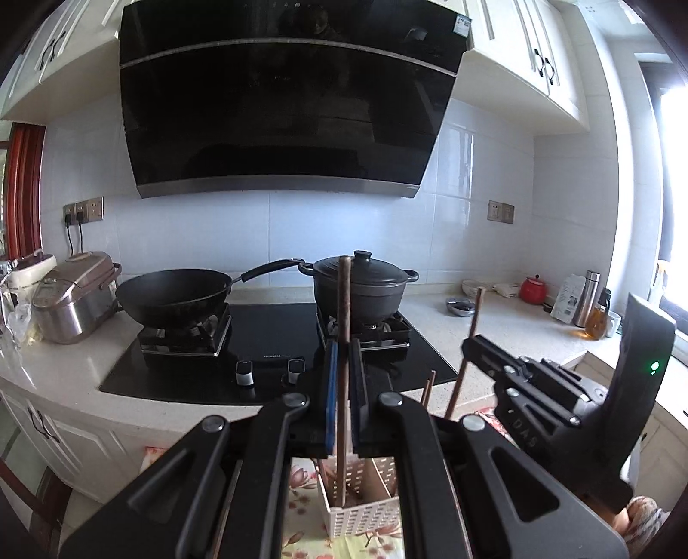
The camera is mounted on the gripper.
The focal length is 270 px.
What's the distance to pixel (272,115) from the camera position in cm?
56.2
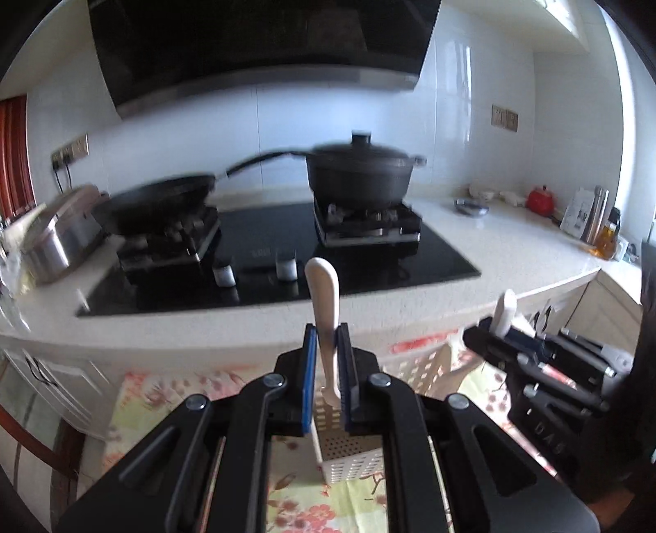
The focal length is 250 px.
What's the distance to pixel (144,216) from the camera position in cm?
36.4
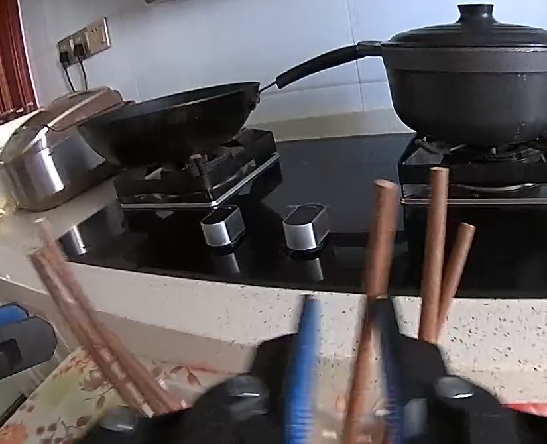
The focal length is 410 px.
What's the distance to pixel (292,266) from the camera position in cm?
39.2
